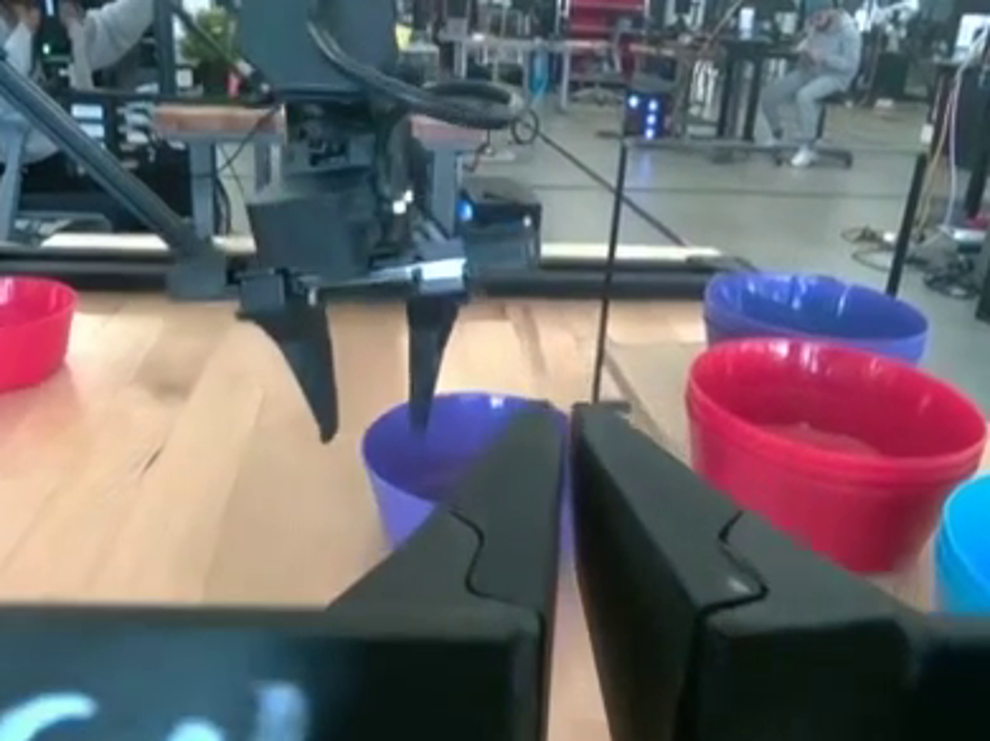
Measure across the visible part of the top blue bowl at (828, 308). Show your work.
Physical span ≈ 12.8 cm
Edges: (703, 304), (928, 324)
Apparent span = sqrt((928 - 703)^2 + (324 - 304)^2) = 226 px
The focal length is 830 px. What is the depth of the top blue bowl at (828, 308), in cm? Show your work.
Distance = focal length * physical span / apparent span = 830 * 12.8 / 226 = 47.0 cm
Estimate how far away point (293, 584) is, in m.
0.414
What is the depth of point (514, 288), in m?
0.857
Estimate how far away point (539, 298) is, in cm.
85.3
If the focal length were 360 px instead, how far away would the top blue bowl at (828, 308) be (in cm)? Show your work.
Distance = focal length * physical span / apparent span = 360 * 12.8 / 226 = 20.4 cm
